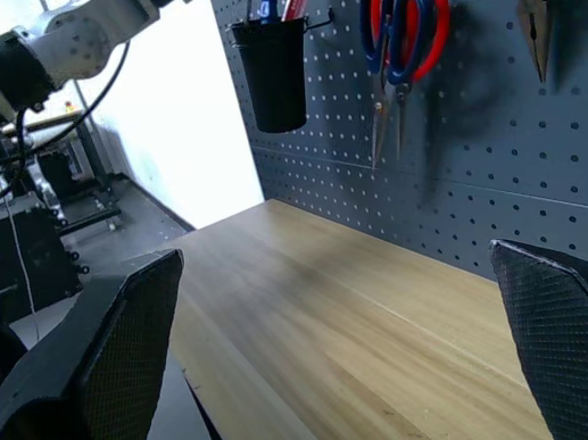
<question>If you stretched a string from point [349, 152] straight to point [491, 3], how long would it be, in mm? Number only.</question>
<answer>263</answer>
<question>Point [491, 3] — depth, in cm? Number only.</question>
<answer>32.9</answer>
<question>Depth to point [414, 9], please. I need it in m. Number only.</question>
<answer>0.362</answer>
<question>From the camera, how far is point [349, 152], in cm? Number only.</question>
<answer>57.0</answer>
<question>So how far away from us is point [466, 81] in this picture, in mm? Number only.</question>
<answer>375</answer>
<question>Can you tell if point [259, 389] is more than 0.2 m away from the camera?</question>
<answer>Yes.</answer>
